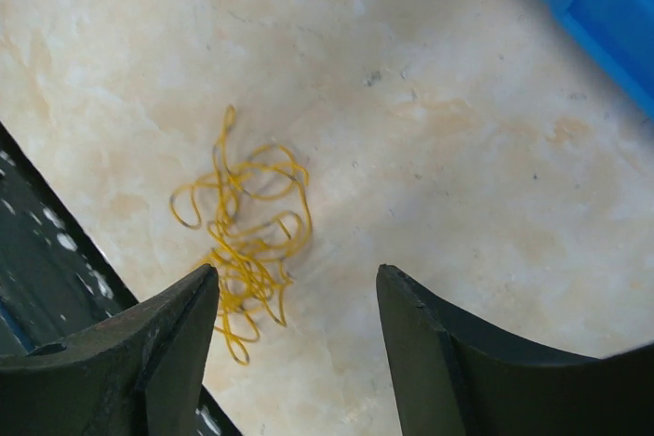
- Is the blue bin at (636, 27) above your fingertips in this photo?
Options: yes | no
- yes
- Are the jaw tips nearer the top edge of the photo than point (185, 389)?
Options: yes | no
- yes
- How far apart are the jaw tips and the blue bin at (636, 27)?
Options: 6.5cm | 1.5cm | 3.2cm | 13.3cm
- 13.3cm
